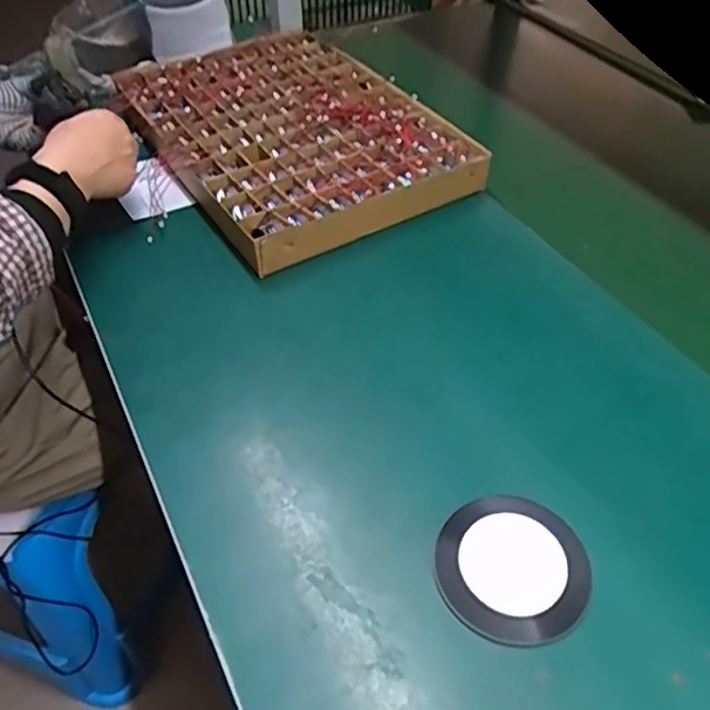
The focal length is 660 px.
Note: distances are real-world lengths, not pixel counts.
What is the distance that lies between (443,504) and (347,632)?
0.114 m

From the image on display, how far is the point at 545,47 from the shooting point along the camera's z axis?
3.976 feet

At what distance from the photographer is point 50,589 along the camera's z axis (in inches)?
32.70

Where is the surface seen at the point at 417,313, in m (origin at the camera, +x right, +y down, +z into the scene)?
(0.057, -0.038, 0.594)

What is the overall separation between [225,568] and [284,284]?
0.289 m

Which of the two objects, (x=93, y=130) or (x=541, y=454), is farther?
(x=93, y=130)

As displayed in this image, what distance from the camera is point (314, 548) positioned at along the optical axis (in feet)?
1.477

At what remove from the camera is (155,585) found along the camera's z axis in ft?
3.103

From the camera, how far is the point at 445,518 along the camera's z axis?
46.4 centimetres

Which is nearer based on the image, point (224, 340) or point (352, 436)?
point (352, 436)

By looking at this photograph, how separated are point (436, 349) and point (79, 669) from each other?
806 millimetres

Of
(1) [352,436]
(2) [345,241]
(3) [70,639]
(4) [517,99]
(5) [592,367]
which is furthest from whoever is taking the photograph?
(4) [517,99]

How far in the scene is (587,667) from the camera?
398 millimetres

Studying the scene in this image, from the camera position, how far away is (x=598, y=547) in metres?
0.471

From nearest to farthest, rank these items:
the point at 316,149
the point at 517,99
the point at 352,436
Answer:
the point at 352,436 → the point at 316,149 → the point at 517,99

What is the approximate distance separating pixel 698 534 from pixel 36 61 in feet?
3.373

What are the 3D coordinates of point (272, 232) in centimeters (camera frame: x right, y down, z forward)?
(-8.0, -11.9, 63.7)

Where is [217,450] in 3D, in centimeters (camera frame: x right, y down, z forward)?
(-10.8, 7.5, 51.5)

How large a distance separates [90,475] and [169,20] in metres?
0.639

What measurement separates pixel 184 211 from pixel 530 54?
2.732 ft

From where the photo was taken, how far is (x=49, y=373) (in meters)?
0.738

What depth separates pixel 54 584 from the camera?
83.2 cm
